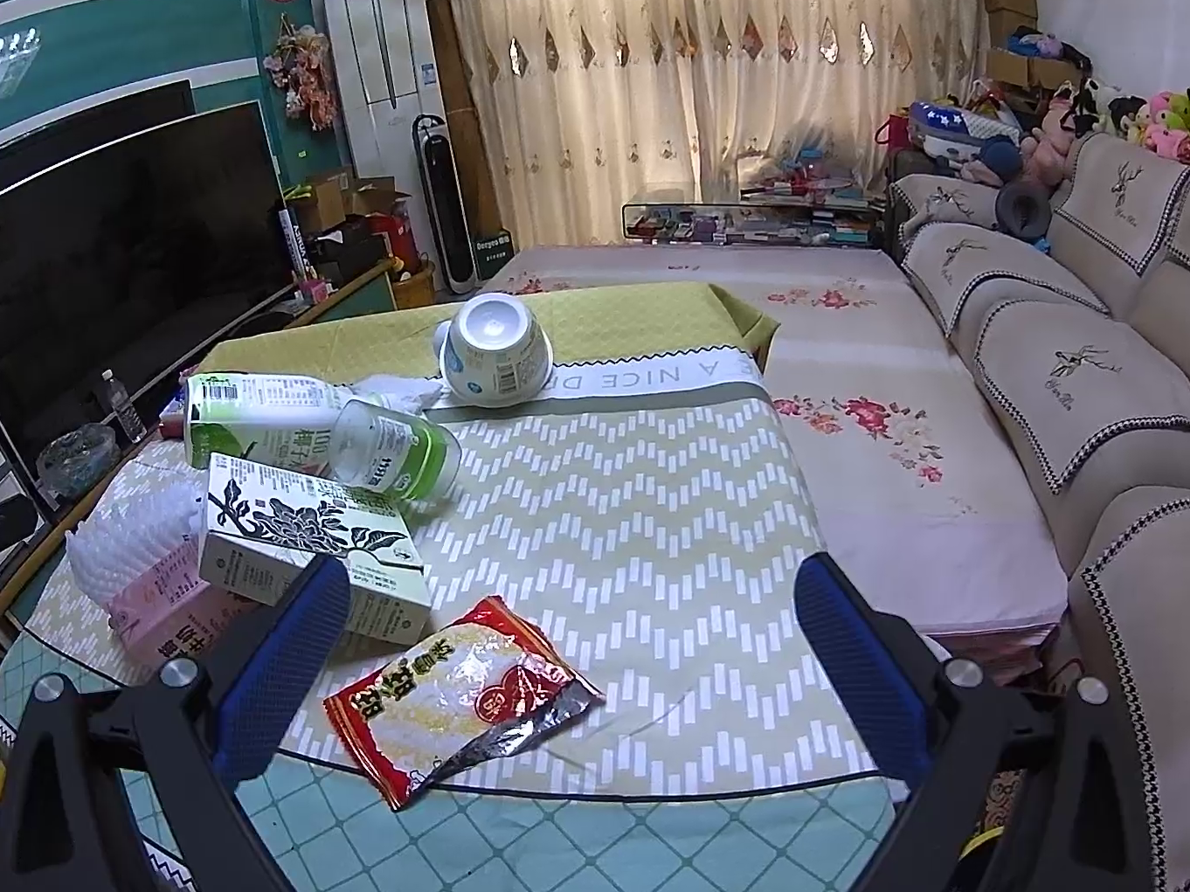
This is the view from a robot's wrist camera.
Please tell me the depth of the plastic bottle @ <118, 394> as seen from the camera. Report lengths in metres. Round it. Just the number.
1.16

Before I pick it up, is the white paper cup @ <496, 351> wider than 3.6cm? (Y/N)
Y

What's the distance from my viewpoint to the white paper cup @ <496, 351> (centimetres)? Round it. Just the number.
40

